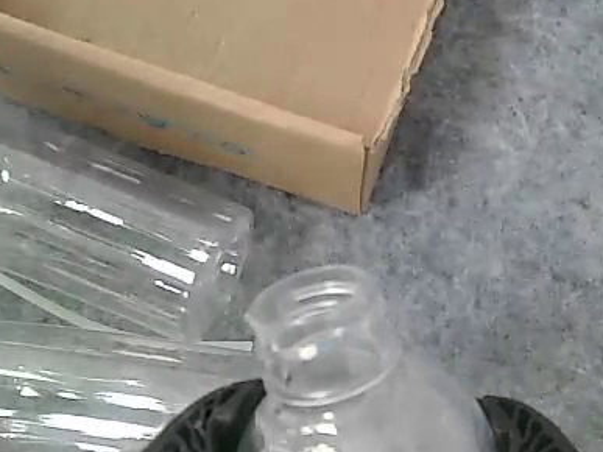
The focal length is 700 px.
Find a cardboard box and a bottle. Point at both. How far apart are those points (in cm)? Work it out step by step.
Cardboard box: at (246, 45), depth ≈ 23.1 cm
Bottle: at (35, 206), depth ≈ 21.9 cm
Difference in the image plane ≈ 8.3 cm
Depth difference = 23.1 - 21.9 = 1.2 cm
Total distance = sqrt(difference in the image plane^2 + depth difference^2) = sqrt(8.3^2 + 1.2^2) = 8.4 cm
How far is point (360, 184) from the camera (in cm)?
19.1
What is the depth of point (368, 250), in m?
0.219
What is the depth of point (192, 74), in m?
0.228
